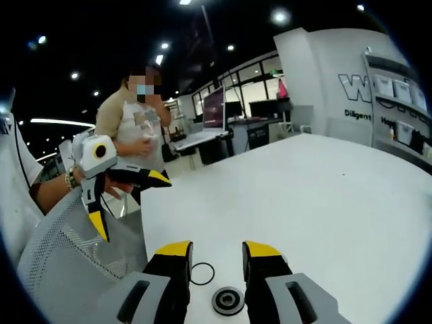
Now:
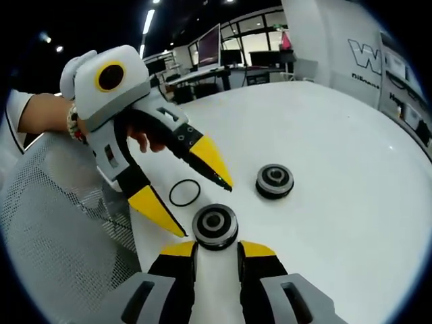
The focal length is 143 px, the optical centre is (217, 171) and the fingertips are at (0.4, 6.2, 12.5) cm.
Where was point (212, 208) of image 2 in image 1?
[226, 290]
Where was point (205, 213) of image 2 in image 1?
[221, 294]
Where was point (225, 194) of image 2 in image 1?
[235, 276]
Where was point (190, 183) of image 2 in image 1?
[206, 266]
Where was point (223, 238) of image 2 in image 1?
[234, 310]
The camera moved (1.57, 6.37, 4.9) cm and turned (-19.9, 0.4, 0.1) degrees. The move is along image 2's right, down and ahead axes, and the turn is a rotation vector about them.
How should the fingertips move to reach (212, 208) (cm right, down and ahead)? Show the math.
Match in image 1: (226, 290)
Lens distortion: too large to triangulate
Depth ≈ 13.4 cm
Right of the camera = (x - centre x) · depth / focal length = (212 - 217) · 13.4 / 143 = -0.5 cm
Down from the camera = (y - centre y) · depth / focal length = (208 - 171) · 13.4 / 143 = 3.5 cm
Offset = (right, down, depth) - fingertips = (-0.5, 3.5, 13.4) - (0.4, 6.2, 12.5) = (-0.9, -2.7, 0.9) cm
Between the fingers? no
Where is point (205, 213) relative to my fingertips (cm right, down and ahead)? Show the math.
Match in image 1: (221, 294)
Lens distortion: too large to triangulate
Depth ≈ 13.1 cm
Right of the camera ≈ -1.1 cm
Down from the camera ≈ 4.0 cm
Offset = (right, down, depth) - fingertips = (-1.1, 4.0, 13.1) - (0.4, 6.2, 12.5) = (-1.5, -2.2, 0.6) cm
Between the fingers? no
